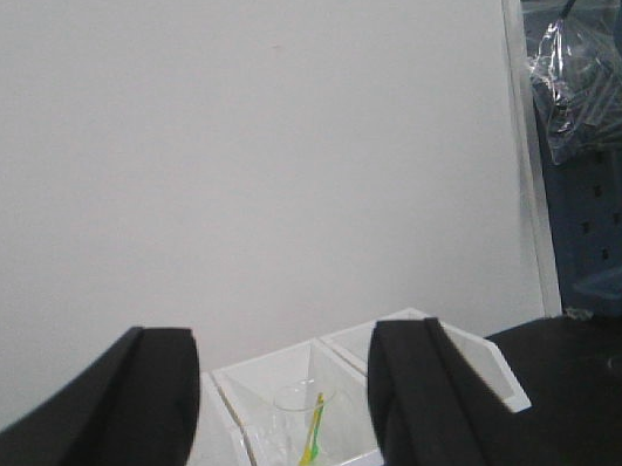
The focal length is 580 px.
Q1. Quick one: depth of the point at x=559, y=94? I need it in millimeters. Roughly is fine. Tell me briefly.
A1. Its depth is about 909 millimeters.

Q2. Quick one: depth of the point at x=241, y=198? I need it in millimeters. Roughly is fine. Tell me briefly.
A2. The depth is 819 millimeters.

Q3. Estimate how far from the lens the point at x=354, y=411 is. I need it in millimeters. Roughly is fine. Tell me briefly.
A3. Somewhere near 658 millimeters.

Q4. closest to cam between the point at x=9, y=285 and the point at x=439, y=172? Tell me briefly.
A4. The point at x=9, y=285, it seems.

Q5. The point at x=380, y=409 is how far from the camera? I need it in millimeters. Roughly is fine. Tell me briefly.
A5. About 104 millimeters from the camera.

